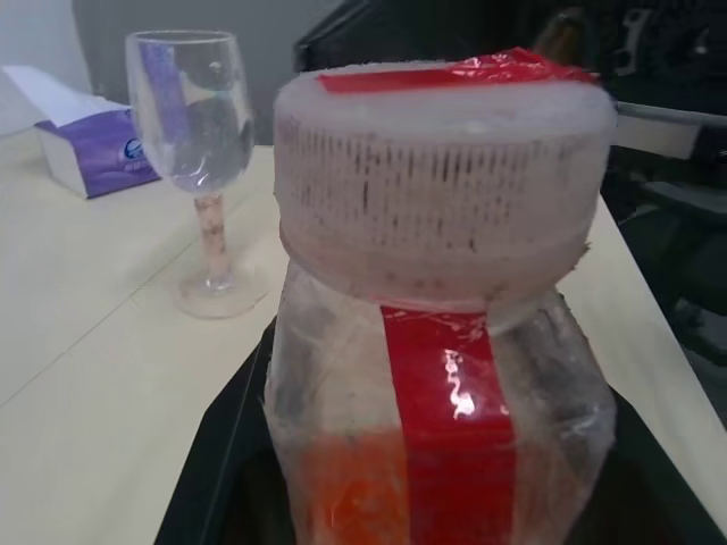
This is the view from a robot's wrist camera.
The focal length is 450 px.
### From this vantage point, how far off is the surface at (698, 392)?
Depth: 26.8 cm.

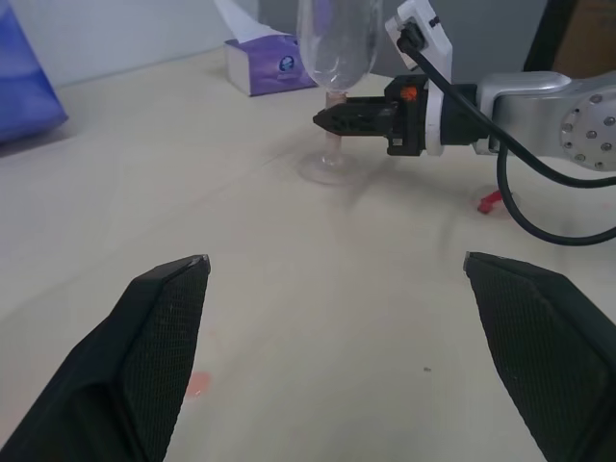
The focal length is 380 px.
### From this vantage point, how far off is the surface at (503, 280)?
Depth: 8.4 cm.

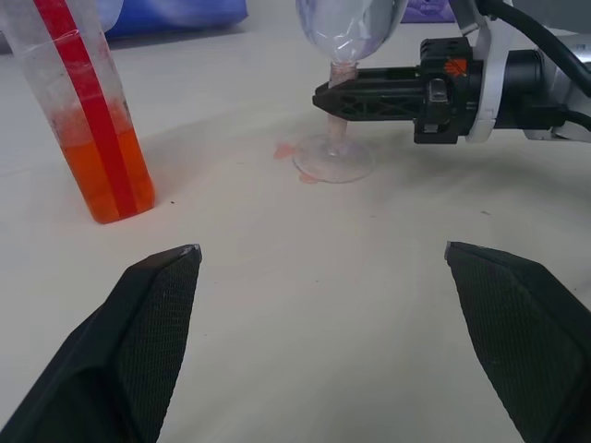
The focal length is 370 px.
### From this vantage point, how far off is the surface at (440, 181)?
Depth: 28.0 cm.

